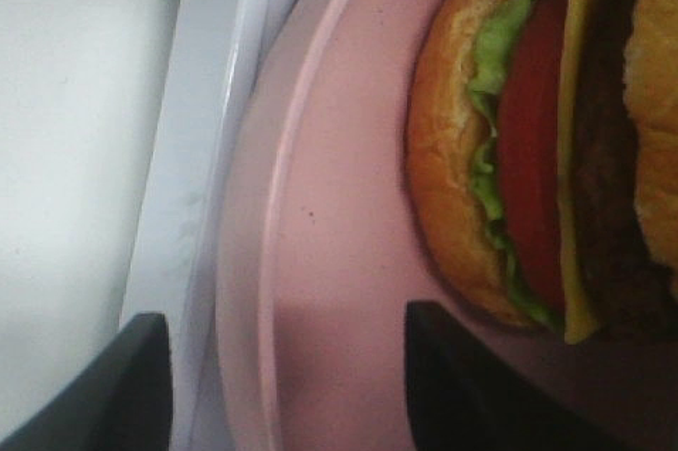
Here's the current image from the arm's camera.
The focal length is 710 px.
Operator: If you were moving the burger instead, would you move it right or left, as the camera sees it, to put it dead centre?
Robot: left
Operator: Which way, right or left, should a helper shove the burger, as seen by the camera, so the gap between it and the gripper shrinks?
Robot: left
